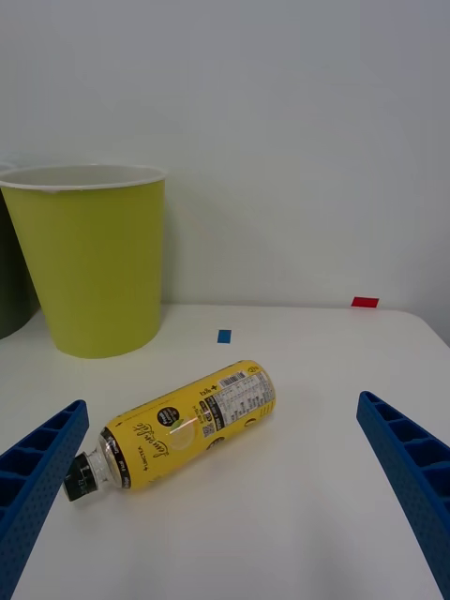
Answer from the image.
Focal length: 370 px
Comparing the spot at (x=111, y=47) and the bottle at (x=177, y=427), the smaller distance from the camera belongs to the bottle at (x=177, y=427).
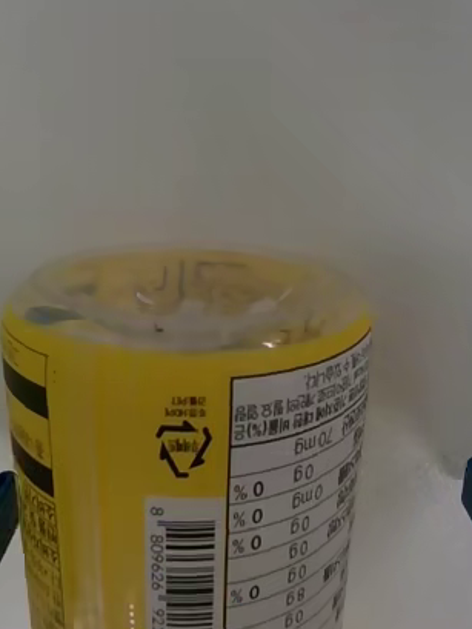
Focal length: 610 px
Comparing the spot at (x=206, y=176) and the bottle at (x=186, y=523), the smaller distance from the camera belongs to the bottle at (x=186, y=523).
